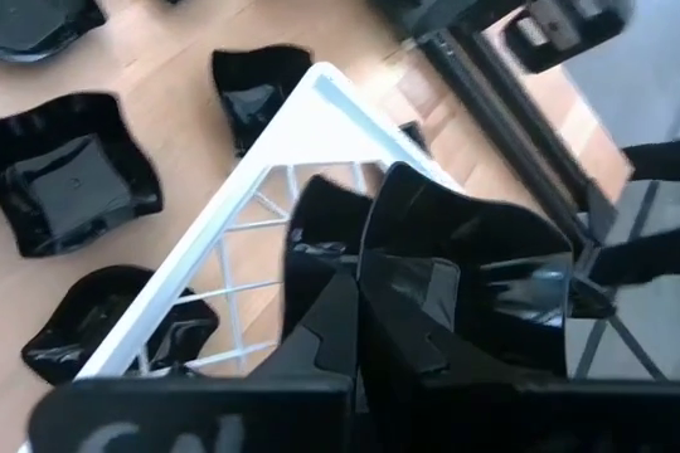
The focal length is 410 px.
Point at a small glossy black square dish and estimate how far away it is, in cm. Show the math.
Location: (62, 167)
Edge pixels: (35, 108), (95, 238)
Size in the image = sqrt((95 - 35)**2 + (238 - 108)**2) = 143 px
True size ~ 8.6 cm
Distance from the camera = focal length * true size / size in the image = 410 * 8.6 / 143 = 24.7 cm
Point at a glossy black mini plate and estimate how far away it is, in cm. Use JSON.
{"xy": [59, 350], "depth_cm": 24.1}
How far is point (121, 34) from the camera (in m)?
0.30
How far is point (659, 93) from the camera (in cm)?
240.9
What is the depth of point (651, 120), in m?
2.33
